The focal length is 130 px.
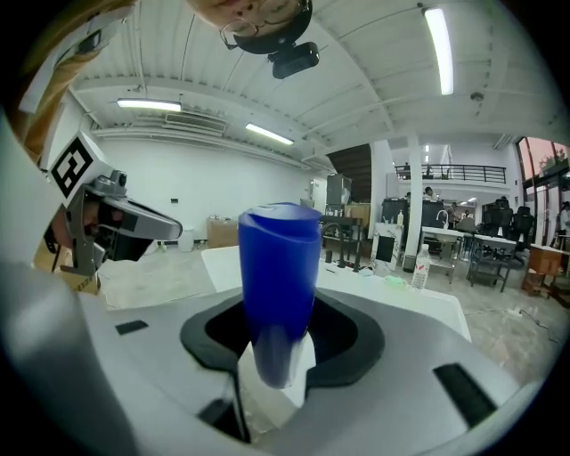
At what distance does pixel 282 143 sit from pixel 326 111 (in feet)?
5.61

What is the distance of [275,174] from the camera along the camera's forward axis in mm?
4313

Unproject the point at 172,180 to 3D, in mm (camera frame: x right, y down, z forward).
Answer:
(-2722, -1033, 2587)

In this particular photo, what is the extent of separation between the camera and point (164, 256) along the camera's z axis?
2.03 meters

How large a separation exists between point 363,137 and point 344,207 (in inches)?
66.50

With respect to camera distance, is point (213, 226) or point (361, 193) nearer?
point (213, 226)

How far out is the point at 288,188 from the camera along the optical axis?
4.66m

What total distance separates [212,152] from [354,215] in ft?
12.76

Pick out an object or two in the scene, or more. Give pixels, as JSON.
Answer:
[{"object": "blue bottle", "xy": [278, 268]}]

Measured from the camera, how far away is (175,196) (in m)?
2.69

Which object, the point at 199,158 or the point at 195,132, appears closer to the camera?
the point at 195,132

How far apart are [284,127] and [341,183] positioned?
1.99m

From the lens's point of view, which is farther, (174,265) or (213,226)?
(213,226)

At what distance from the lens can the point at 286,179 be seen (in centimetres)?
458.4

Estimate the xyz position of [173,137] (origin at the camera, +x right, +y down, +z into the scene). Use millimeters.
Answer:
(-2742, -2095, 2368)

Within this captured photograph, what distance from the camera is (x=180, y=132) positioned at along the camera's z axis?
212.2 centimetres

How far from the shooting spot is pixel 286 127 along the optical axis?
8.963ft

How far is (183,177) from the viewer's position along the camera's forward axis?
2.75 meters
